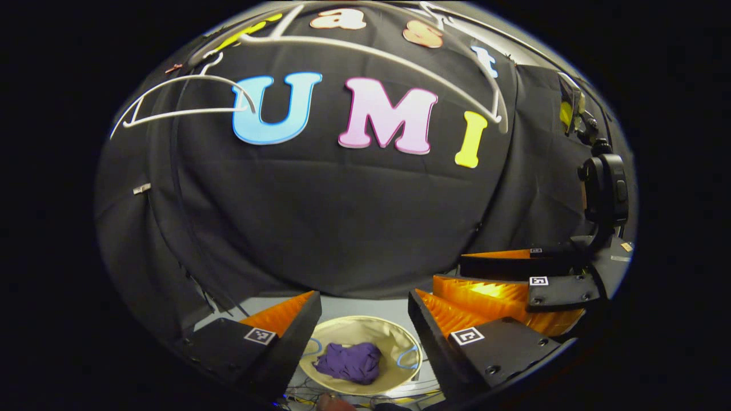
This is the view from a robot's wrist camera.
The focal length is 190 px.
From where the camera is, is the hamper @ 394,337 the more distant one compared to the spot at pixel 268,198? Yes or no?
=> no
